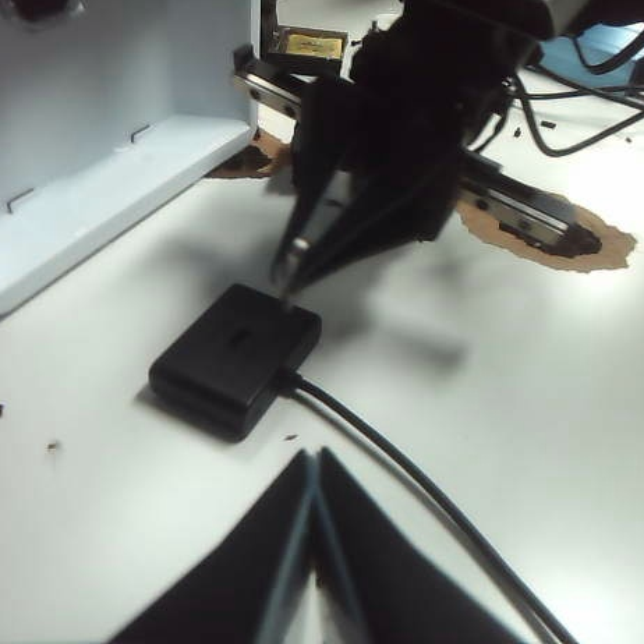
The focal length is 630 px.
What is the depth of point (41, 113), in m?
0.353
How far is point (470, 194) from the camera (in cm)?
26.8
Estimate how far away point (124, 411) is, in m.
0.289
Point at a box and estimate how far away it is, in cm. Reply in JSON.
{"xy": [236, 358], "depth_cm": 28.8}
